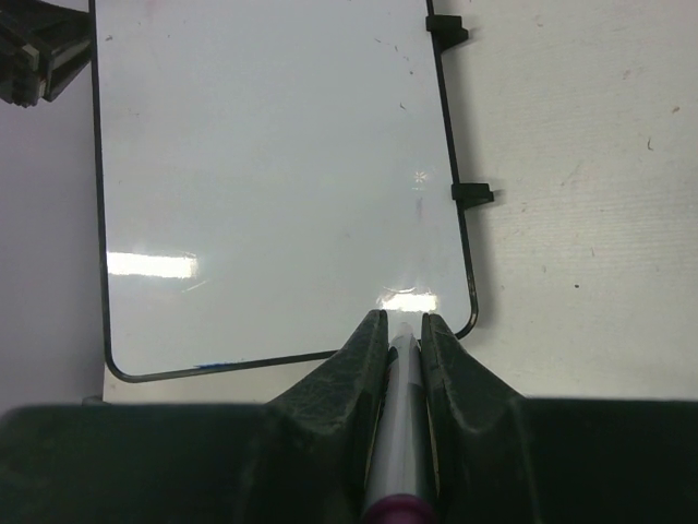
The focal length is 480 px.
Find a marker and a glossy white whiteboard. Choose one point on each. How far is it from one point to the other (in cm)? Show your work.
Marker: at (398, 486), depth ≈ 7.0 cm
Glossy white whiteboard: at (279, 213), depth ≈ 38.8 cm
Difference in the image plane ≈ 13.0 cm
Depth difference = 38.8 − 7.0 = 31.8 cm
Total distance = √(difference in the image plane² + depth difference²) = √(13.0² + 31.8²) = 34.4 cm
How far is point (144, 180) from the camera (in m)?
0.391
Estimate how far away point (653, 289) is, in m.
0.331
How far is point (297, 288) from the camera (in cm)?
38.1
